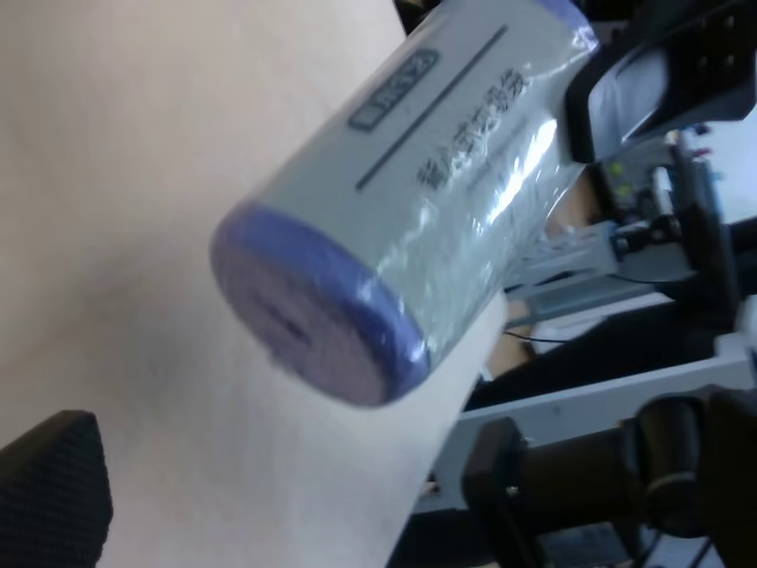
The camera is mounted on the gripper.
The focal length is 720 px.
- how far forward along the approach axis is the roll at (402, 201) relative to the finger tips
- 6.7 cm along the approach axis.
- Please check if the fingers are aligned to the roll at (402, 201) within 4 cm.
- Yes.
